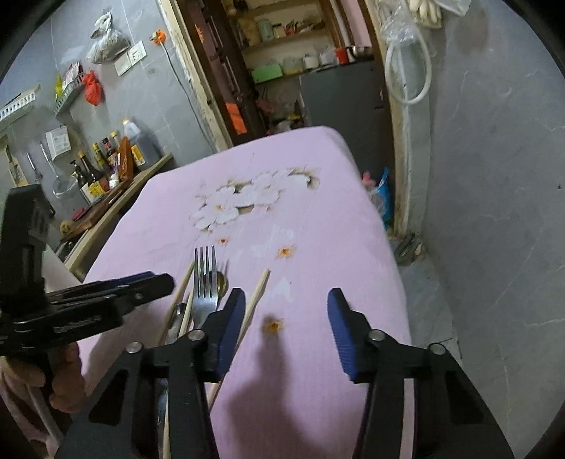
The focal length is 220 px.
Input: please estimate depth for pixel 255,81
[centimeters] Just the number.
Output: 147.2
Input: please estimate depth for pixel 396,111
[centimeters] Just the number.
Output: 64.3
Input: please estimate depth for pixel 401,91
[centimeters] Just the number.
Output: 55.5
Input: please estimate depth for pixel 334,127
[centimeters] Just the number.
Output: 102.2
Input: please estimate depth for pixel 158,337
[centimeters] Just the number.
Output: 15.1
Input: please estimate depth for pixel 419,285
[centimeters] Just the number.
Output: 82.1
